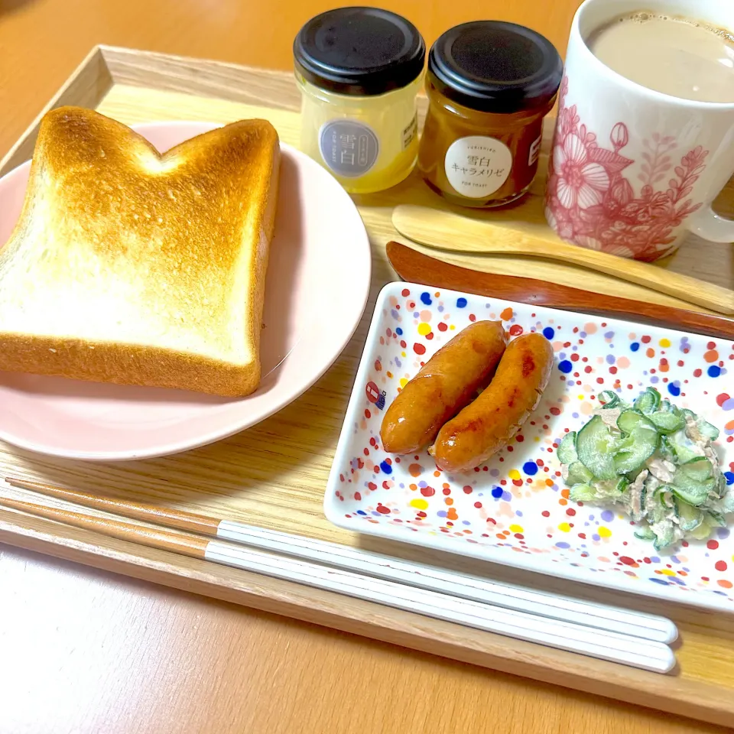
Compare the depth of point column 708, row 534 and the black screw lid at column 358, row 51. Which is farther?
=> The black screw lid at column 358, row 51.
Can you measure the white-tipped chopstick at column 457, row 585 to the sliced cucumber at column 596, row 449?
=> ~68 mm.
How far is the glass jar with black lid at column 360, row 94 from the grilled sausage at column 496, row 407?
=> ~141 mm.
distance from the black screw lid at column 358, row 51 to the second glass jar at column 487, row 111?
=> ~59 mm.
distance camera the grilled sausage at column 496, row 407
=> ~334 mm.
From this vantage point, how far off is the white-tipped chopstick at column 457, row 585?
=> ~319 mm.
